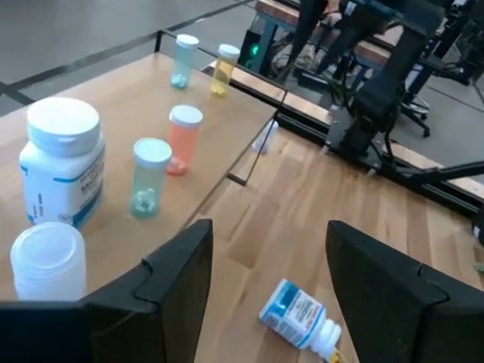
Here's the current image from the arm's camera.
**For the longest reach from an image edge to the broad white blue-labelled bottle at (x=64, y=160), should the arm enter from the left or right edge?**
Right

**With y measured upward from the image's bottom edge, which of the blue-green vial at (x=186, y=58) or the broad white blue-labelled bottle at (x=64, y=160) comes first when sorting by y ascending?**
The broad white blue-labelled bottle

**To get the green vial at (x=150, y=175) sliding away from the yellowish vial at (x=227, y=67), which side of it do I hit, right or left, camera view?**
Right

**Which statement about distance from the camera is true: the green vial at (x=150, y=175) is nearer or the blue-green vial at (x=186, y=58) is nearer?**
The green vial is nearer

**Rotate the picture 90 degrees clockwise. Does the blue-green vial at (x=186, y=58) end up above or below the broad white blue-labelled bottle at (x=64, y=160)?**
Below

**Facing the same way as the lens, would the green vial at (x=150, y=175) be off to your left or right?**
Left

